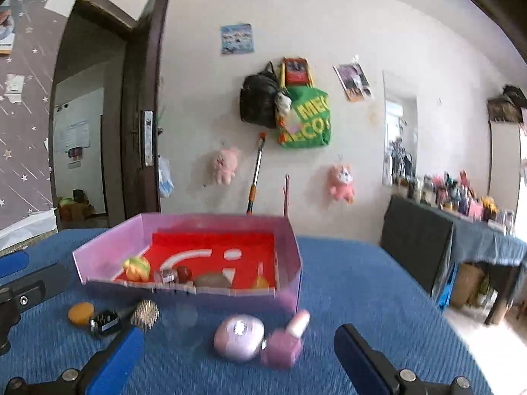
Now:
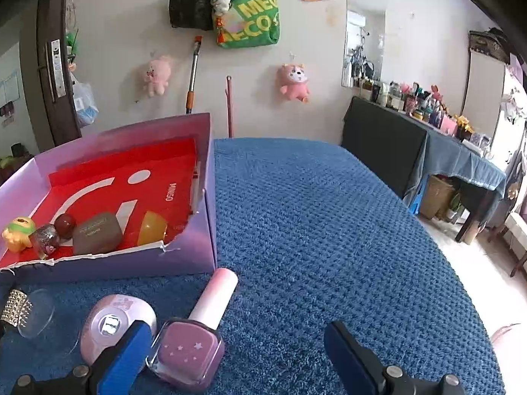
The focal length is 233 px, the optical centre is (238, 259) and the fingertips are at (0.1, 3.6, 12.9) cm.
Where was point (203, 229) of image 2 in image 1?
[295, 288]
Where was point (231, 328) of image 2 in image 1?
[305, 343]
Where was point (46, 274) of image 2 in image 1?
[179, 299]
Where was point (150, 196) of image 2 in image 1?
[245, 269]
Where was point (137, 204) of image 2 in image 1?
[236, 272]
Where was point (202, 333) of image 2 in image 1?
[294, 337]
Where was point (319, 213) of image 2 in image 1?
[356, 292]
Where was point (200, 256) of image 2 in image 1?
[289, 304]
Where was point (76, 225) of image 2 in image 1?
[192, 275]
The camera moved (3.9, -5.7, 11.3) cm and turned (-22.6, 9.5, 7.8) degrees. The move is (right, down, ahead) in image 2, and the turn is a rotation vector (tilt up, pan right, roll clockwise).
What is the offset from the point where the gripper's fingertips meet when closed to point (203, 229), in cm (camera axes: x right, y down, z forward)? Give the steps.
Same point in image 1: (295, 288)
Lens distortion: too large to triangulate
Depth ≈ 13.7 cm
Right of the camera = (x - centre x) · depth / focal length = (203 - 238) · 13.7 / 233 = -2.1 cm
Down from the camera = (y - centre y) · depth / focal length = (229 - 259) · 13.7 / 233 = -1.8 cm
Offset = (right, down, depth) - fingertips = (-2.1, -1.8, 13.7) - (0.1, 3.6, 12.9) = (-2.2, -5.4, 0.8) cm
Is that point where the fingertips would close? no
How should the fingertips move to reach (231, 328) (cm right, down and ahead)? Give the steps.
Same point in image 1: (305, 343)
Lens distortion: too large to triangulate
Depth ≈ 13.8 cm
Right of the camera = (x - centre x) · depth / focal length = (231 - 238) · 13.8 / 233 = -0.4 cm
Down from the camera = (y - centre y) · depth / focal length = (328 - 259) · 13.8 / 233 = 4.1 cm
Offset = (right, down, depth) - fingertips = (-0.4, 4.1, 13.8) - (0.1, 3.6, 12.9) = (-0.5, 0.5, 0.9) cm
Is that point where the fingertips would close? maybe
